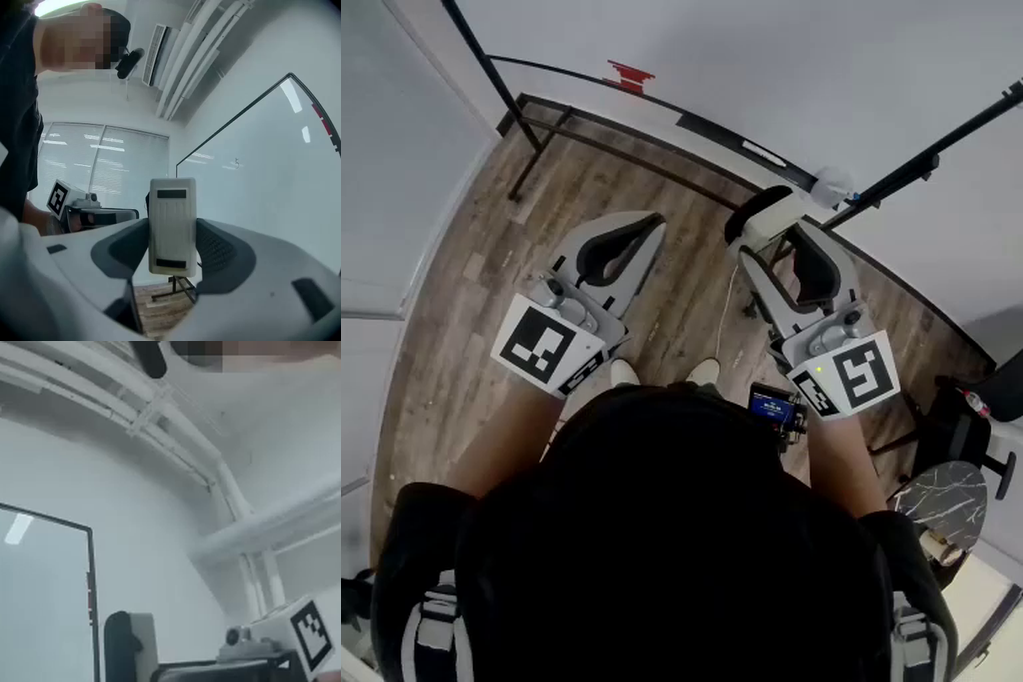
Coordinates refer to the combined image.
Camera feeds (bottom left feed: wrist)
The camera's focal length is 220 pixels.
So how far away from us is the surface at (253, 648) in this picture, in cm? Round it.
21 cm
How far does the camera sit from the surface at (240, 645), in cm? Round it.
22 cm
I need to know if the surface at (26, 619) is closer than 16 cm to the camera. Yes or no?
no
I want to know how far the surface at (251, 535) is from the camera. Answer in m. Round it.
1.72 m
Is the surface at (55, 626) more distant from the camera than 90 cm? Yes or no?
no
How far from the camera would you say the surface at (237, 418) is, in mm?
2539 mm
